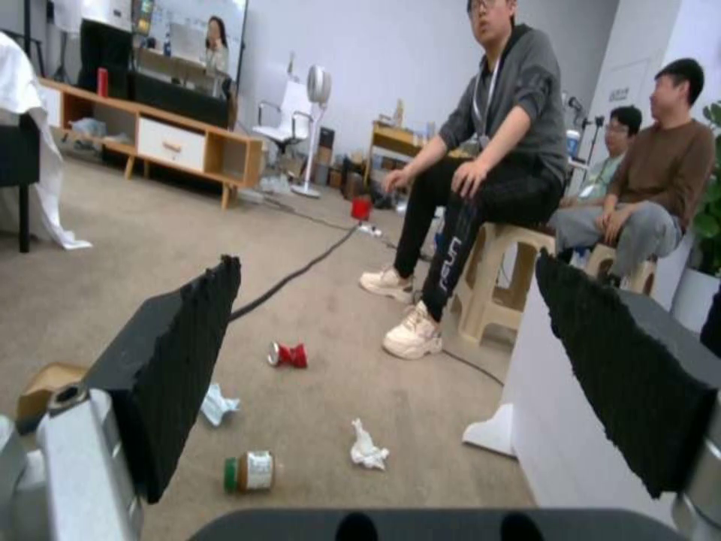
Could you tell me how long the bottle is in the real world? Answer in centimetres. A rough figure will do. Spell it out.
nine centimetres
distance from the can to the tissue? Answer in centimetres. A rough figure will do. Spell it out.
thirty-five centimetres
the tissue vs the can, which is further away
the can
